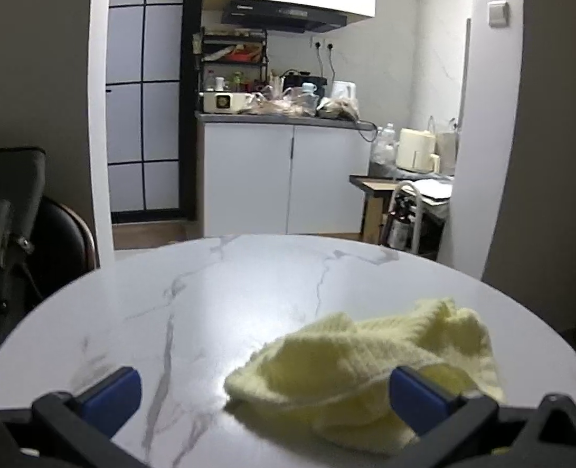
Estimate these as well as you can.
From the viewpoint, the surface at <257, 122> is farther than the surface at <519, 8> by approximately 1.11 meters.
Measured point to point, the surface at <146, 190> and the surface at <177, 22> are 1.16 meters apart.
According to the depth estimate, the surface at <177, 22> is 2.20 meters from the camera.
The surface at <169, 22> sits 2.18 meters from the camera.
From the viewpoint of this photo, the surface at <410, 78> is 2.71 meters away.
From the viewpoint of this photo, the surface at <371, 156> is 2.44 meters away.
